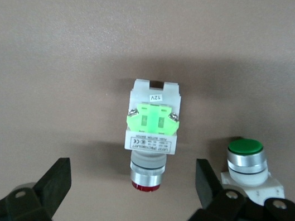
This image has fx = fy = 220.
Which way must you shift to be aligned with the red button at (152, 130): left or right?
Right
